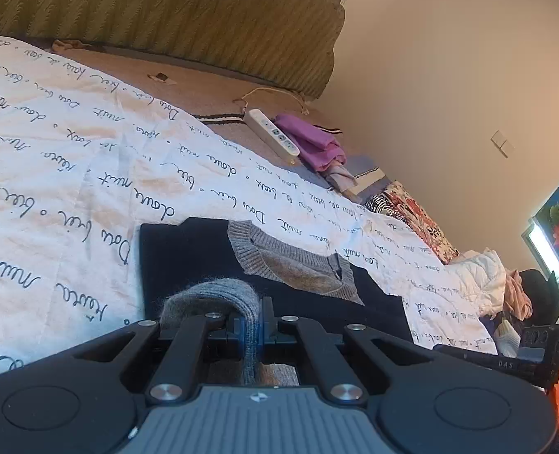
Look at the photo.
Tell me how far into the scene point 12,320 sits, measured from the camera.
Approximately 132 mm.

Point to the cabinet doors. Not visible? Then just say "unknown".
unknown

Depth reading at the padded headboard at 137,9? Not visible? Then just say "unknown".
Approximately 555 mm.

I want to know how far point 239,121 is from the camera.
Approximately 730 mm.

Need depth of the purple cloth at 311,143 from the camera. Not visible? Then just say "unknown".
Approximately 838 mm.

